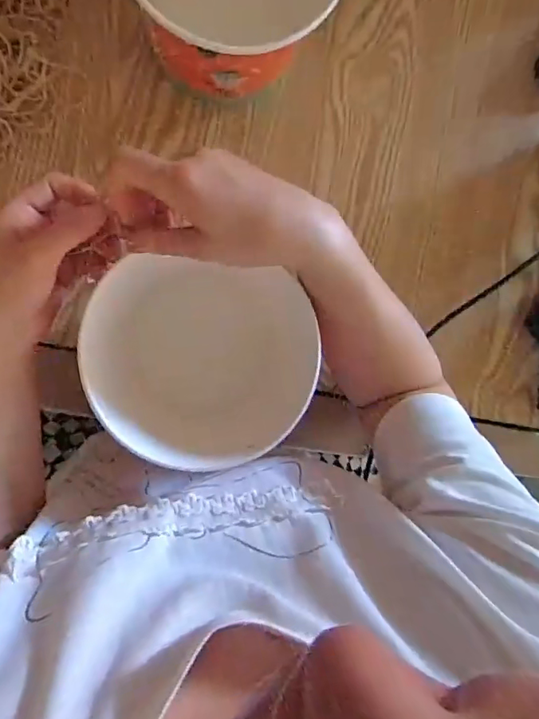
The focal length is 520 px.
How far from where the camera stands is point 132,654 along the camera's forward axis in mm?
261

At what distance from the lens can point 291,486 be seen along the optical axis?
0.393 meters

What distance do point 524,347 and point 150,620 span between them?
434mm

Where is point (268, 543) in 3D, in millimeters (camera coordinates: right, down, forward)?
(-1, 122, 344)

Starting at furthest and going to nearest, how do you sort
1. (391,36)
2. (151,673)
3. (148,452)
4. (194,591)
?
(391,36)
(148,452)
(194,591)
(151,673)

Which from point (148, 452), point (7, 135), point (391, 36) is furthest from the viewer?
point (391, 36)

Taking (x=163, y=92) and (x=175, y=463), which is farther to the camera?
(x=163, y=92)

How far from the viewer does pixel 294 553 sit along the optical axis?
33.3 centimetres

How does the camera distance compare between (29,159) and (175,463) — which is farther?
(29,159)

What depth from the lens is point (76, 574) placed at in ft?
1.002

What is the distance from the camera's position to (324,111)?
1.617ft

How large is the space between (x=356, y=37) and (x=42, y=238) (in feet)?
1.177

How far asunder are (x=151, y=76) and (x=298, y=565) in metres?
0.424

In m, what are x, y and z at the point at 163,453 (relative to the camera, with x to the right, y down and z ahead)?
(-0.075, 0.067, 0.371)

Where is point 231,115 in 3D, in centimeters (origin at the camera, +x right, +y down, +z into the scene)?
(-3.5, -22.5, 47.7)

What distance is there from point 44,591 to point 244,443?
0.779 feet

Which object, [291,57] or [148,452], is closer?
[148,452]

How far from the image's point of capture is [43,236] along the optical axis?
0.330 metres

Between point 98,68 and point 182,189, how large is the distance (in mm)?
249

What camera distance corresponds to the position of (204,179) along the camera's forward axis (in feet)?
0.945

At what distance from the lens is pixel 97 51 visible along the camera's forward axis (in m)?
0.451

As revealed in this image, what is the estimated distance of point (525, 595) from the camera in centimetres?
27.3

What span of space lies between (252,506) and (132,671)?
14.2 cm
